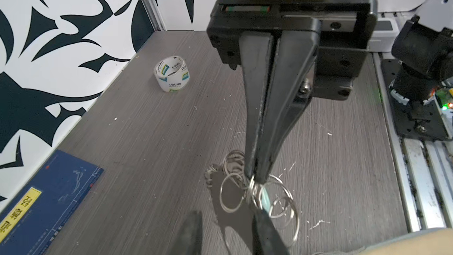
If y counts upward from the bottom of the image, does min(y of the blue book, y of the tape roll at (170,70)) equal the y of the blue book?
A: yes B: no
A
Seen from behind a backlit sign showing this photo, does the blue book appear to the left or right of the tape roll?
A: right B: left
A
Does nudging the tape roll toward the right edge of the picture mean closing in on the blue book sideways?
A: yes B: no
B
Suppose we store range-from-camera for the blue book and the tape roll. Which gets the minimum of the two ranges, the blue book or the tape roll?
A: the blue book B: the tape roll
A
If a grayscale depth render shows close things white and distant things black, which would be whiter, the blue book or the tape roll?
A: the tape roll B: the blue book
B
